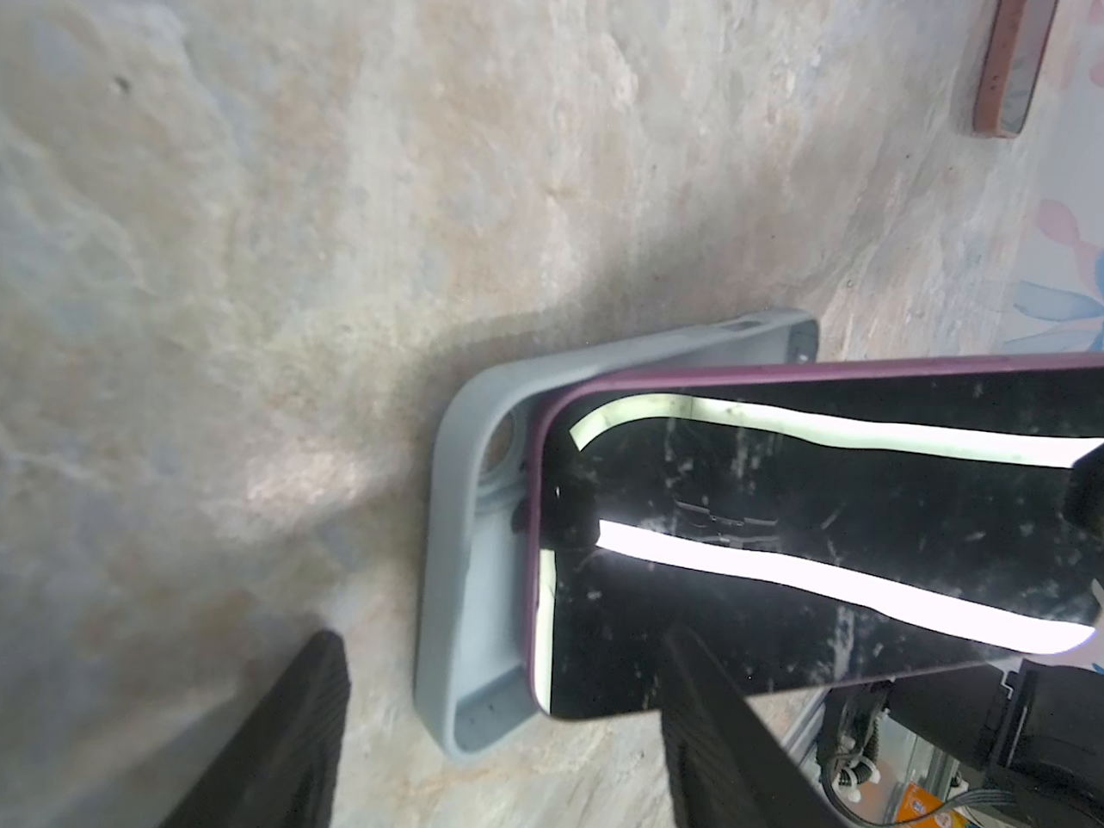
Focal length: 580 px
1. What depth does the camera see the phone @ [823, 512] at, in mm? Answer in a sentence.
Measured from the camera, the phone @ [823, 512] is 122 millimeters away.
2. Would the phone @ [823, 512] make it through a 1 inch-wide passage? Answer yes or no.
No
